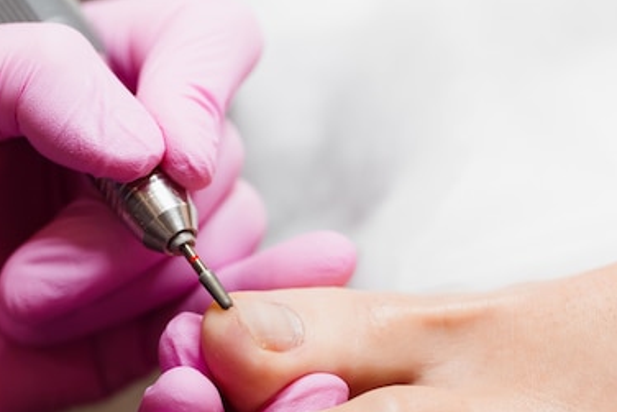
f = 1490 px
Q: Find the depth of the metal drill handpiece at (163,222). [millimetres] Answer in a sentence.
A: The metal drill handpiece at (163,222) has a depth from the camera of 313 mm.
